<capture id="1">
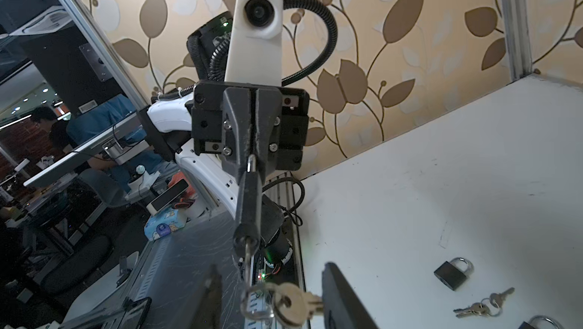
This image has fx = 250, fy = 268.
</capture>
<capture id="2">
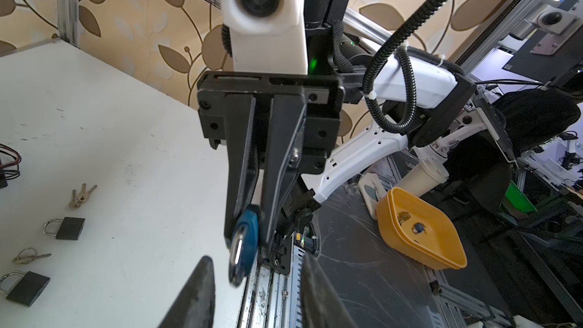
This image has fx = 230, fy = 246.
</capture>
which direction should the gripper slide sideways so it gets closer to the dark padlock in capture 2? left
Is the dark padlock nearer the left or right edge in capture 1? right
